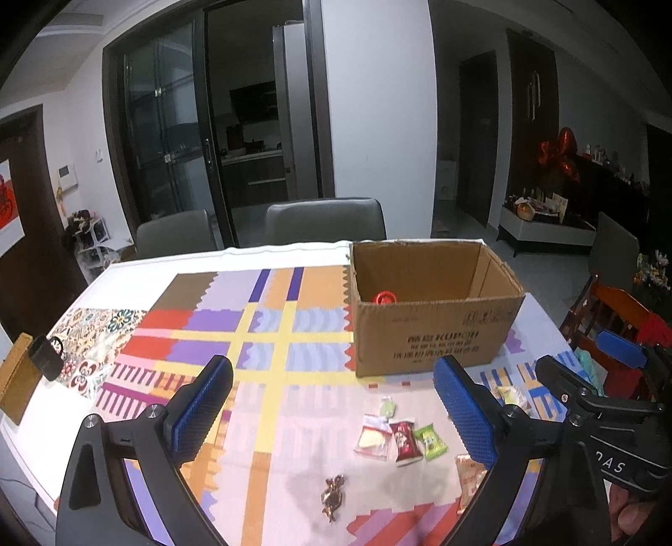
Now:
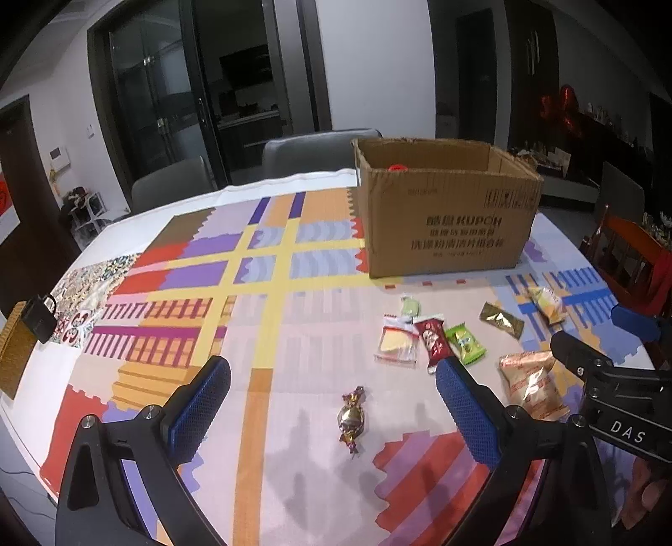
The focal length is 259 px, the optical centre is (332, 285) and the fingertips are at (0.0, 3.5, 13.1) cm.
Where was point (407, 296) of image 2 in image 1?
[386, 398]
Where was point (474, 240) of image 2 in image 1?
[451, 349]
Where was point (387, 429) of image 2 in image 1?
[359, 506]
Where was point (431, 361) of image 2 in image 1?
[399, 457]
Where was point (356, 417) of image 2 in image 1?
[335, 497]
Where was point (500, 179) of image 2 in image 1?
[480, 303]
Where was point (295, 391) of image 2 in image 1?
[289, 473]
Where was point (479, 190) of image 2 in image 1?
[459, 314]
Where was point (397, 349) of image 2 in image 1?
[372, 446]
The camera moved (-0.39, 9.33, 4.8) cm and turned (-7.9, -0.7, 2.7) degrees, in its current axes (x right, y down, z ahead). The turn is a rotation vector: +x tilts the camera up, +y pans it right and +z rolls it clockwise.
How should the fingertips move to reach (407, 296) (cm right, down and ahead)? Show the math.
In image 1: (386, 398)
Lens distortion: too large to triangulate
Estimated depth ≈ 30.3 cm
Right of the camera ≈ 9.0 cm
Down from the camera ≈ 1.3 cm
From the fingertips = (right, down, depth) - fingertips = (9.0, 1.3, 30.3) - (0.0, 3.5, 13.1) = (9.0, -2.2, 17.2) cm
Is that point where the fingertips would close? no
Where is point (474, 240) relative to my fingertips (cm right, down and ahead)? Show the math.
In image 1: (451, 349)
Lens distortion: too large to triangulate
Estimated depth ≈ 28.8 cm
Right of the camera ≈ 17.9 cm
Down from the camera ≈ -5.7 cm
From the fingertips = (right, down, depth) - fingertips = (17.9, -5.7, 28.8) - (0.0, 3.5, 13.1) = (17.9, -9.2, 15.7) cm
Is that point where the fingertips would close? no
